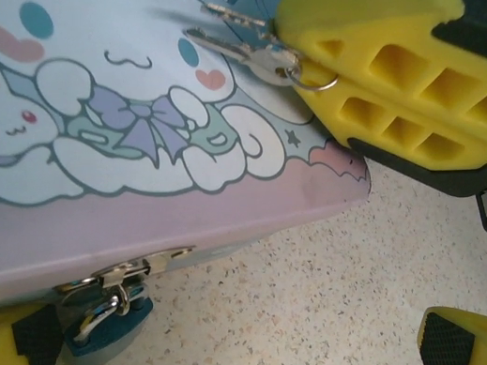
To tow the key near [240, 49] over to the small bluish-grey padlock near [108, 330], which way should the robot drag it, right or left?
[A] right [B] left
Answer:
B
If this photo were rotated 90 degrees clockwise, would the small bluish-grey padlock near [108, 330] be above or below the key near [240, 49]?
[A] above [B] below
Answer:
A
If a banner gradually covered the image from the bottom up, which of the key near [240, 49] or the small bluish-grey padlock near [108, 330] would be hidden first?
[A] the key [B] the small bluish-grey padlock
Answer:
B
